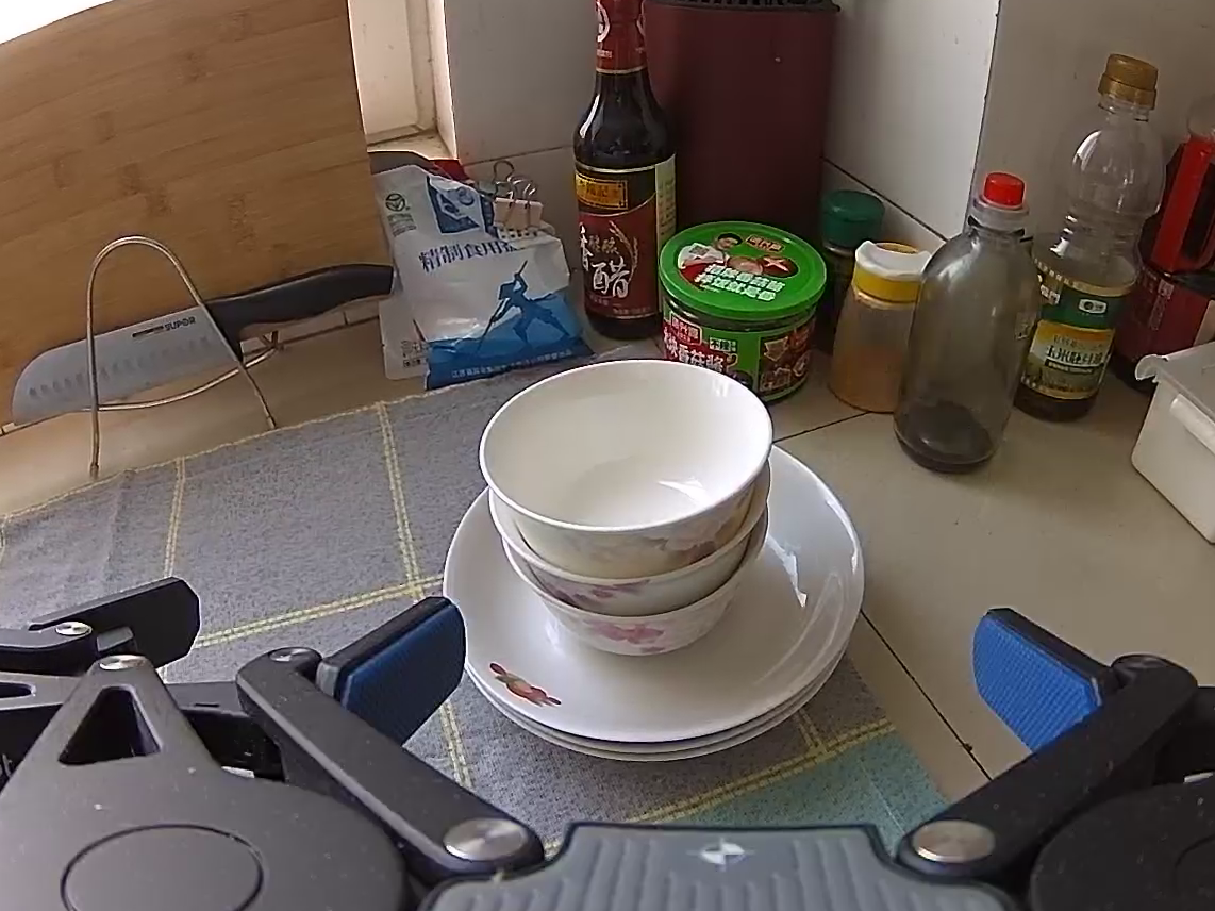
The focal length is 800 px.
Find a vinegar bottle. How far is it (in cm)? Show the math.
Pixel: (623, 163)
Edge pixels: (575, 161), (674, 156)
Size in the image = sqrt((674 - 575)^2 + (161 - 156)^2) = 99 px
Actual size ≈ 6.4 cm
Depth = focal length * actual size / size in the image = 800 * 6.4 / 99 = 51.7 cm
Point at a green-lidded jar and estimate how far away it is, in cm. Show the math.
Pixel: (745, 307)
Edge pixels: (661, 289), (814, 325)
Size in the image = sqrt((814 - 661)^2 + (325 - 289)^2) = 157 px
Actual size ≈ 9.5 cm
Depth = focal length * actual size / size in the image = 800 * 9.5 / 157 = 48.4 cm
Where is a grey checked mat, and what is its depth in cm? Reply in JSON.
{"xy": [301, 503], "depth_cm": 41.8}
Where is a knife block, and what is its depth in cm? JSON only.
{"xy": [741, 92], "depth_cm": 49.1}
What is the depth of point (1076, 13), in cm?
37.9
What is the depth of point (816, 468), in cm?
46.2
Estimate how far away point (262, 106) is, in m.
0.42
